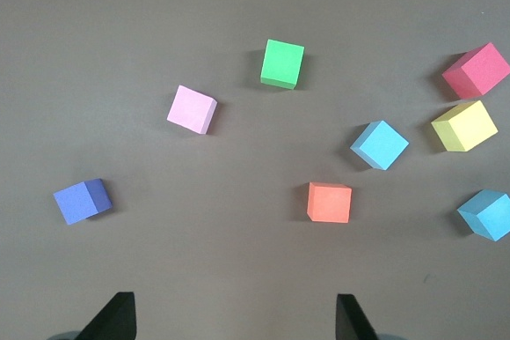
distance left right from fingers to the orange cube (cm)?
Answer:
Right: 13.2 centimetres.
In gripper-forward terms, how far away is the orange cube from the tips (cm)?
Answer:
41.7 centimetres.
